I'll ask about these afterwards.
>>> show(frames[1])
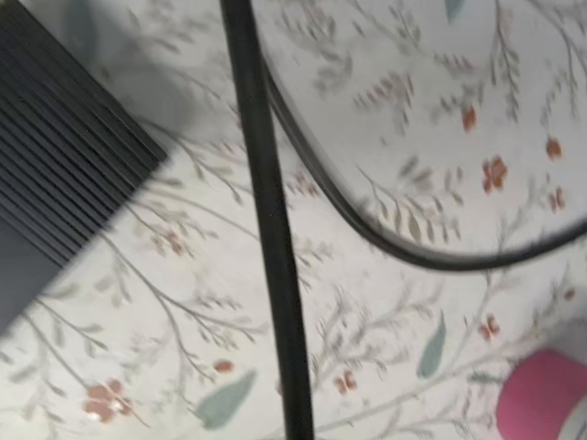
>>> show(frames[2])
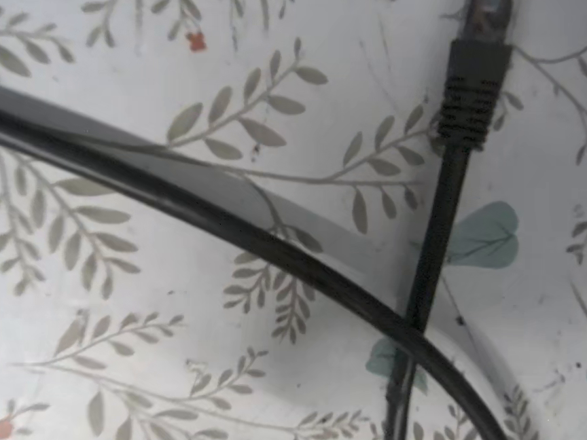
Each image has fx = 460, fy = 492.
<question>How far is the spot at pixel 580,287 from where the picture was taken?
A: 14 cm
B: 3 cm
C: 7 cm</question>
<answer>A</answer>
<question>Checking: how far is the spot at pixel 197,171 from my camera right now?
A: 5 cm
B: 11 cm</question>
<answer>B</answer>
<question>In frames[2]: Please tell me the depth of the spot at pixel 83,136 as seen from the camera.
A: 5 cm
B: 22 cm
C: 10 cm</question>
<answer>C</answer>
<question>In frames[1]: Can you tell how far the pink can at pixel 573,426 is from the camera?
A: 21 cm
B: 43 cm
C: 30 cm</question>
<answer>A</answer>
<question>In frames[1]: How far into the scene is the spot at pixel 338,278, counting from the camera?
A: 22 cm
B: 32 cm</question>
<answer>A</answer>
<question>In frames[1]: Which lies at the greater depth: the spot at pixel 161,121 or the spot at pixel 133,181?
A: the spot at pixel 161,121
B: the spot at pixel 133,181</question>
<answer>A</answer>
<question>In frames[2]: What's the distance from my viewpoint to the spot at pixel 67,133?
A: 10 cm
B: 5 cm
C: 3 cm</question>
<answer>A</answer>
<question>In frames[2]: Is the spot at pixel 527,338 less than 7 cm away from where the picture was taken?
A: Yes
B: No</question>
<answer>B</answer>
